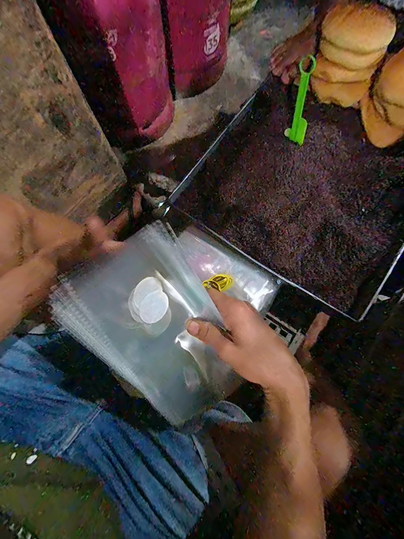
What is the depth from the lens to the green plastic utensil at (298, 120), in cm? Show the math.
Opposite edges: (312, 55), (293, 143)
Physical size across the view ≈ 18.0 cm
Size in the image = √((312 - 293)² + (143 - 55)²) = 90 px
Focal length ≈ 240 px
Depth = focal length × physical size / size in the image = 240 × 18.0 / 90 = 48.0 cm
